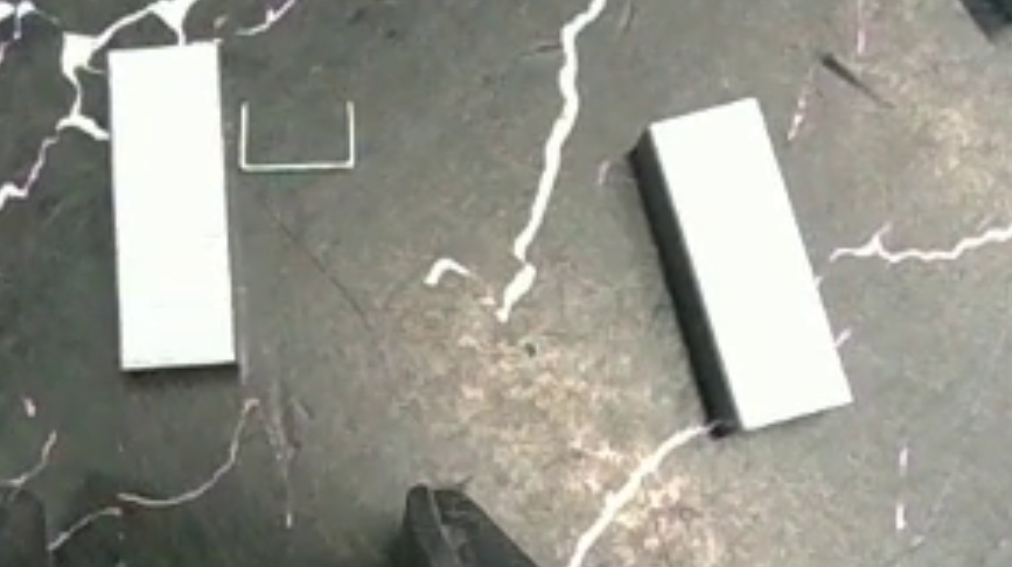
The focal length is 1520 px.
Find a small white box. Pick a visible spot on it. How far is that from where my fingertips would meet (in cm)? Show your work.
Where the fingertips would meet: pixel (212, 521), depth ≈ 14.9 cm
Small white box: pixel (162, 78), depth ≈ 16.8 cm
Ahead = object depth − fingertip depth = 16.8 − 14.9 = 1.9 cm
Right of the fingertips ≈ -0.7 cm
Down from the fingertips ≈ -4.7 cm
Straight-line distance = √(ahead² + right² + down²) = √(1.9² + (-0.7)² + (-4.7)²) = 5.1 cm
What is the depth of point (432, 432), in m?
0.166
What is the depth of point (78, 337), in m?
0.169
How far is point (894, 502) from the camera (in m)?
0.162
